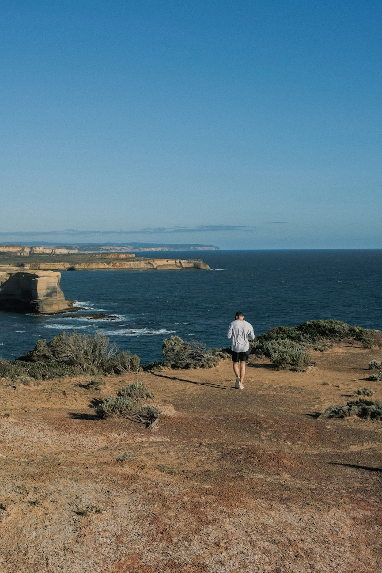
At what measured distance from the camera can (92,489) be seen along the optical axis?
652 cm

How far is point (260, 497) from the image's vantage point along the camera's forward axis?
260 inches

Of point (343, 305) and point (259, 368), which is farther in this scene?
point (343, 305)

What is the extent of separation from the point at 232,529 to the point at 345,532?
1366 mm

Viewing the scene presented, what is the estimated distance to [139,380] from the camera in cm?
1480

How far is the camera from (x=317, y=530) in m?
5.91

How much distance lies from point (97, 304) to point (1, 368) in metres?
41.9

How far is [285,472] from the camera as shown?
302 inches

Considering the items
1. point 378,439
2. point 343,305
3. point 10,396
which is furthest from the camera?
point 343,305

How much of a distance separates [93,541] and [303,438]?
5368 millimetres

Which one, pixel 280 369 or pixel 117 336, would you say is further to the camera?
pixel 117 336

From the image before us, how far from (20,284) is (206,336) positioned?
27.2 metres

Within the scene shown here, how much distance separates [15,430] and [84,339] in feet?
31.5

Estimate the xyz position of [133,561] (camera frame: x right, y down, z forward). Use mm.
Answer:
(-606, 2903, 5218)

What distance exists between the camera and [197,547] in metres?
5.45

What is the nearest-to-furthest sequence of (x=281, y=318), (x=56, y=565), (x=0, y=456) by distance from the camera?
(x=56, y=565)
(x=0, y=456)
(x=281, y=318)

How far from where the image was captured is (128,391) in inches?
476

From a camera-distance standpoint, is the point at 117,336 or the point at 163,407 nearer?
the point at 163,407

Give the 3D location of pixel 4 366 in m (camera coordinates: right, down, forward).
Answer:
(-6.03, 2.60, 15.90)

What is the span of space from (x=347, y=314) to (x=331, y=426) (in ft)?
123

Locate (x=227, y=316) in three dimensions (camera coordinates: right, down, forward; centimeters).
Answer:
(339, 283, 4615)

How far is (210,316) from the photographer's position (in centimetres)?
4610

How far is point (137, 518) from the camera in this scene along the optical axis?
19.4 ft
